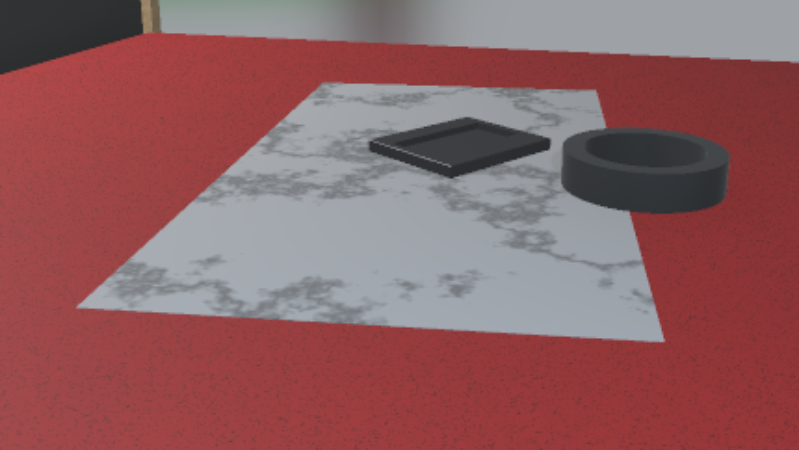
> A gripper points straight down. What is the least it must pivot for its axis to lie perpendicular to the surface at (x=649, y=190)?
Around 90 degrees.
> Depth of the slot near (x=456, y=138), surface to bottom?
Around 5mm.
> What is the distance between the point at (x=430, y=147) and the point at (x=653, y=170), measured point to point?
Around 173mm.
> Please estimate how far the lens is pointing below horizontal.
Around 21 degrees.
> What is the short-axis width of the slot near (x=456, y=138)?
Around 42mm.
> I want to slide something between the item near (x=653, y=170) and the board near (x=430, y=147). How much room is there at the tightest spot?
Around 40mm.
